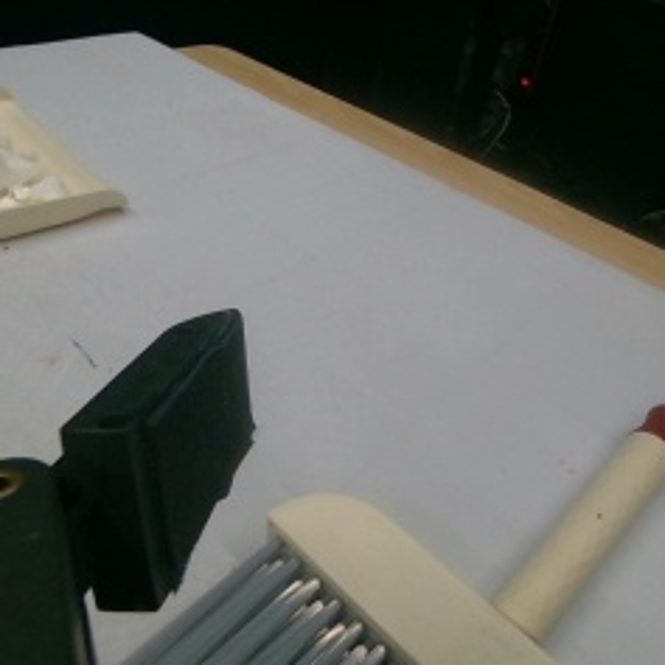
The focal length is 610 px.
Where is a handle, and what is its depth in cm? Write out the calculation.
Location: (531, 601)
Edges: (575, 503), (619, 538)
Size in the image = sqrt((619 - 575)^2 + (538 - 503)^2) = 56 px
Real size: about 2.0 cm
Distance from the camera = focal length * real size / size in the image = 610 * 2.0 / 56 = 21.8 cm
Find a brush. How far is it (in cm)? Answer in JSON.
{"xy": [343, 596], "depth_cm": 18.6}
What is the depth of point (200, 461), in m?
0.079
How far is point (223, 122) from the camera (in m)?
0.483
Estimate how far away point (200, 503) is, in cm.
7.9
